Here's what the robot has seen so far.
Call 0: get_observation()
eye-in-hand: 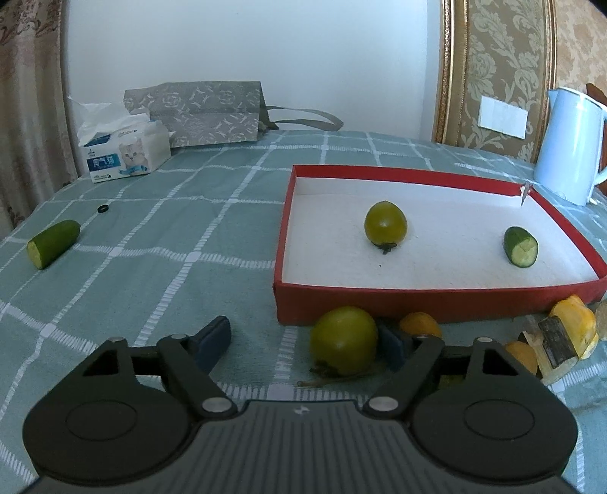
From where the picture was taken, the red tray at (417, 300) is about 14.9 cm away.
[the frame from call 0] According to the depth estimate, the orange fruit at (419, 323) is 13.9 cm from the camera.
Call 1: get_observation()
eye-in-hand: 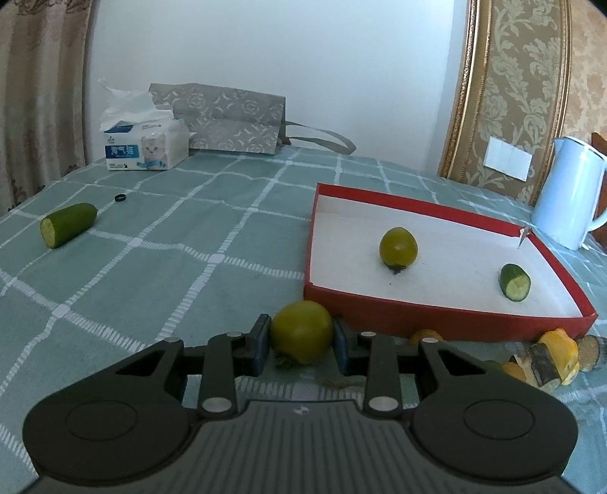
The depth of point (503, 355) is 17.0 cm.
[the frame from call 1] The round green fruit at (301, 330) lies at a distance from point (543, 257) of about 35.4 cm.
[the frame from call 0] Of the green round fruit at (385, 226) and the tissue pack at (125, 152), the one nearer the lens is the green round fruit.
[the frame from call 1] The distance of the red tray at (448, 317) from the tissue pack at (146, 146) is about 45.2 cm.
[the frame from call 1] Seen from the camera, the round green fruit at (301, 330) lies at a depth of 12.9 cm.
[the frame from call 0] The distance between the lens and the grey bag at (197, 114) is 46.1 cm.
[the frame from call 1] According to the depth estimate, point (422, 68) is 61.9 cm from the camera.
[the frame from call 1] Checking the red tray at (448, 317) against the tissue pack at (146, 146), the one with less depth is the red tray.
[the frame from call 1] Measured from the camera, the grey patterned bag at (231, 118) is 48.7 cm away.
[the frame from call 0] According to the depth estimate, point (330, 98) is 68.9 cm from the camera.
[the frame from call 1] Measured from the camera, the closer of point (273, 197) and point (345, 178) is point (273, 197).
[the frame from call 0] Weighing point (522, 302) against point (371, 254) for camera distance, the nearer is point (522, 302).
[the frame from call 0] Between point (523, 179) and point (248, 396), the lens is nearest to point (248, 396).
